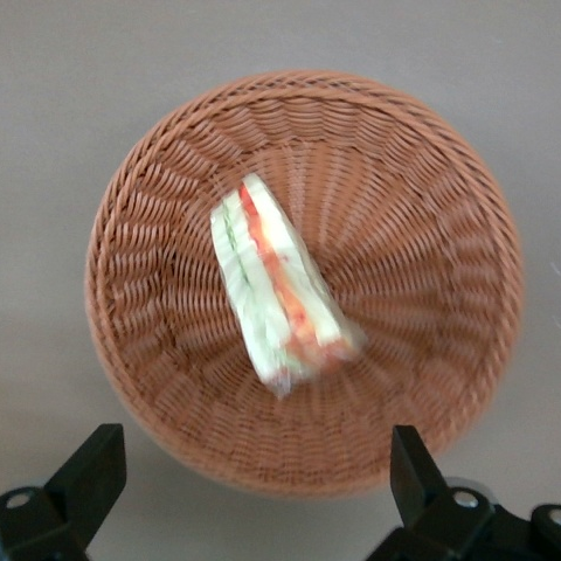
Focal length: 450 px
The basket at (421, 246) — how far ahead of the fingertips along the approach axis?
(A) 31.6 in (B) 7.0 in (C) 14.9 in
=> B
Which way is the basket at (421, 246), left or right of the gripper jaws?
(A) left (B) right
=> B
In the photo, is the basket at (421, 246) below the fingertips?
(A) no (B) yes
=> A
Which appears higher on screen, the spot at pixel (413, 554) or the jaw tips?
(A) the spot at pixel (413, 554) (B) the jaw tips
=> B
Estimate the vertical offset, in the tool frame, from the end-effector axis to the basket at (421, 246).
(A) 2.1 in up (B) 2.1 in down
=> A
